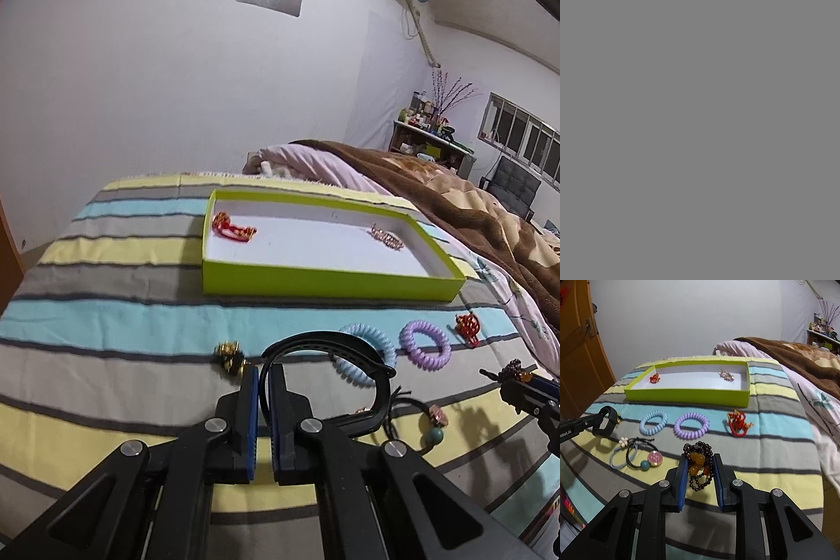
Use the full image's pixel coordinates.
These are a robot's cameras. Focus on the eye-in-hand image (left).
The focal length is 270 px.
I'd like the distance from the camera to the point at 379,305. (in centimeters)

24.6 centimeters

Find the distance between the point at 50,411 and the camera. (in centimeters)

11.1 centimeters

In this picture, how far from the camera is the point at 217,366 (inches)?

6.7 inches

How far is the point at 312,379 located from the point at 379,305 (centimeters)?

11.0 centimeters

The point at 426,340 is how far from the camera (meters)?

0.223 meters

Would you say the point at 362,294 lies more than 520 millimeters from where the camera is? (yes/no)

No

